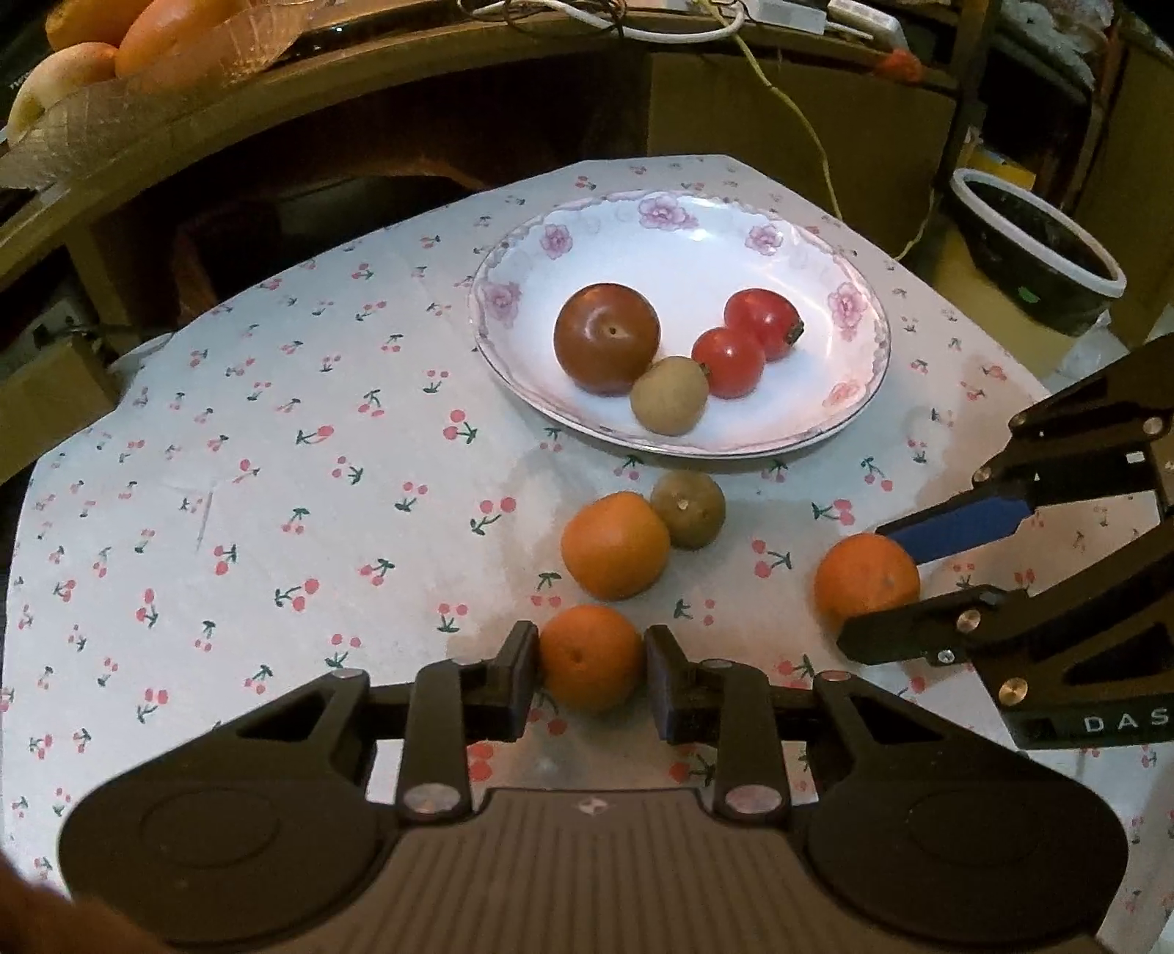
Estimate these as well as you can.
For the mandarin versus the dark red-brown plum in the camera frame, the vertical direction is down.
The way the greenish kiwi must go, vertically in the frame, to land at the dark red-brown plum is up.
